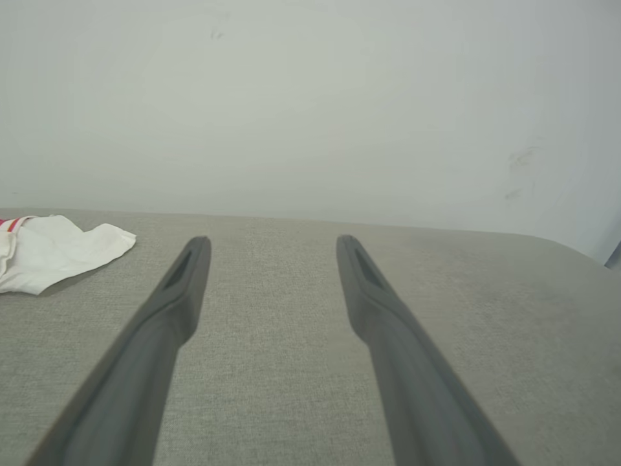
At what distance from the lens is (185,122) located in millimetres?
570

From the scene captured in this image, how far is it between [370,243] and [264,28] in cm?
41.6

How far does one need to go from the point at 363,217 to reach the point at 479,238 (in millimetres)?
261

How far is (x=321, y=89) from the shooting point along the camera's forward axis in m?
0.603

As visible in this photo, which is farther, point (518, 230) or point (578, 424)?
point (518, 230)

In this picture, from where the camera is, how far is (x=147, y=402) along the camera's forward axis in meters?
0.060

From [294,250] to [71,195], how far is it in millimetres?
500

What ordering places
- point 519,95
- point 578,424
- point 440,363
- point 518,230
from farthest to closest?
point 518,230
point 519,95
point 578,424
point 440,363

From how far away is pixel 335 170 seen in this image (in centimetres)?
69.1

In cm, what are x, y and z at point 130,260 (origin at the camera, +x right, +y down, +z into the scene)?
(-19.3, 3.0, 32.4)

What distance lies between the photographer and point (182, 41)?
1.672 ft

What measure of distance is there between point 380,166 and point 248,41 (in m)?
0.370

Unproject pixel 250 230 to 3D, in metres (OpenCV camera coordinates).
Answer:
(-0.086, -0.004, 0.441)

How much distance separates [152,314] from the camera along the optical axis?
0.071 meters

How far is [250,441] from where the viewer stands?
19.7cm

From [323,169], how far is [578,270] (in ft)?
1.576

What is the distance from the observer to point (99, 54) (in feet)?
1.596

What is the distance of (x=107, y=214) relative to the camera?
422 millimetres

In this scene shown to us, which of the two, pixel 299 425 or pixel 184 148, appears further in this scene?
pixel 184 148

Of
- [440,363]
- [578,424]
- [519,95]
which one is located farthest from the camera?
[519,95]

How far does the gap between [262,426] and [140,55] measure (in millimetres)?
586

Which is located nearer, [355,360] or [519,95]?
[355,360]

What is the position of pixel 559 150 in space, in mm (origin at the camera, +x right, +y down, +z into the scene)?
(623, -207, 807)
